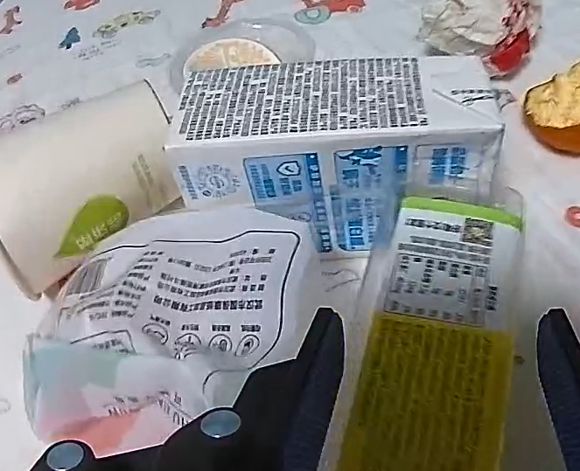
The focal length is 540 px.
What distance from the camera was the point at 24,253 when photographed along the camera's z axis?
0.185m

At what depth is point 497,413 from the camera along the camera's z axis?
114 millimetres

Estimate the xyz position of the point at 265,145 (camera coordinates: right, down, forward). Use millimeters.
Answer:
(-8, -27, 162)

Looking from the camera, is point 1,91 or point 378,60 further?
point 1,91

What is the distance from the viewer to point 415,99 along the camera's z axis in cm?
16.5

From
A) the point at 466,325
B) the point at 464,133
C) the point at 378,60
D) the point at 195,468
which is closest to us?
the point at 195,468

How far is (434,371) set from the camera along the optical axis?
123 millimetres

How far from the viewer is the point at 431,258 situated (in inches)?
5.54

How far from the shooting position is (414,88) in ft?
0.551

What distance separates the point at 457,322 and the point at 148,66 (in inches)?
10.22

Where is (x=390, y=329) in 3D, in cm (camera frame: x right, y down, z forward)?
(2.4, 2.3, 13.2)

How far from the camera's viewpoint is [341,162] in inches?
6.51

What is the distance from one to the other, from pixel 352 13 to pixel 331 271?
7.45 inches

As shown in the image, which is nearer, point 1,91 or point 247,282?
point 247,282

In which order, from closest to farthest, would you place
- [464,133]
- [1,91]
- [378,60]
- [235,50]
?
[464,133] → [378,60] → [235,50] → [1,91]

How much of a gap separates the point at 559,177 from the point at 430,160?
0.090 meters

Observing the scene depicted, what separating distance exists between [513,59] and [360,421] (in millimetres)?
204

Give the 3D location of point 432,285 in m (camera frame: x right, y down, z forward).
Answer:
(0.037, 0.013, 0.136)

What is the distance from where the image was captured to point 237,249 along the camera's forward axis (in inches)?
6.73

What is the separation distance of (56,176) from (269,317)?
102mm

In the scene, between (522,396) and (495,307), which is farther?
(522,396)

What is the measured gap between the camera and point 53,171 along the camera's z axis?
0.188 metres

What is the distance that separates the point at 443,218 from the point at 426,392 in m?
0.052
